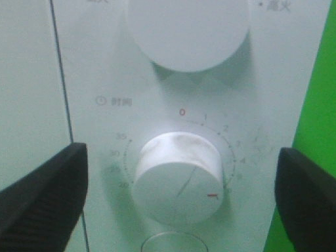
What is the depth value of the power knob at (187, 6), in cm? Round it. Tell me briefly.
=> 9cm.
